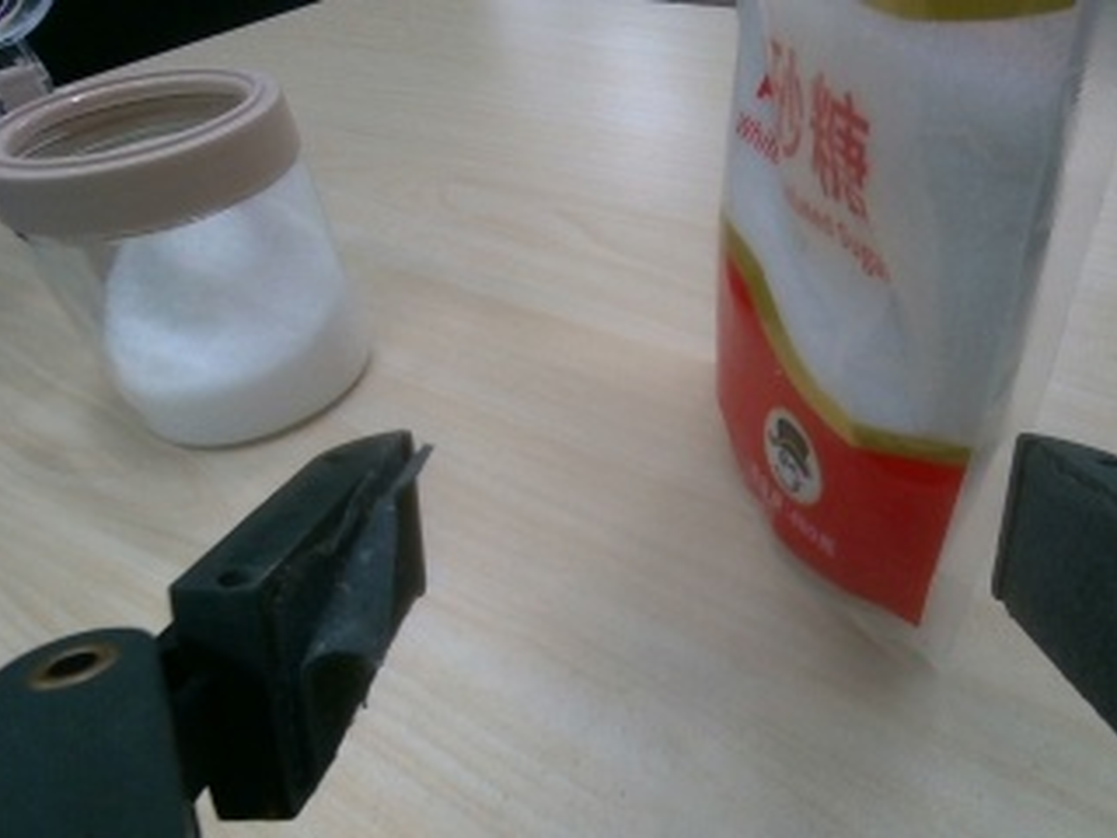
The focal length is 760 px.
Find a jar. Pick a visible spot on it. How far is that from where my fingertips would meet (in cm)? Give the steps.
Where the fingertips would meet: at (697, 463), depth ~ 11.2 cm
Jar: at (141, 176), depth ~ 18.1 cm
Ahead = object depth - fingertip depth = 18.1 - 11.2 = 6.9 cm
Right of the fingertips ~ -12.8 cm
Down from the fingertips ~ -6.5 cm
Distance = sqrt(ahead**2 + right**2 + down**2) = sqrt(6.9**2 + (-12.8)**2 + (-6.5)**2) = 15.9 cm
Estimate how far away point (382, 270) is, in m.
0.320
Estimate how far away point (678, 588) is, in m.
0.192
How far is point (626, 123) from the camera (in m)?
0.420
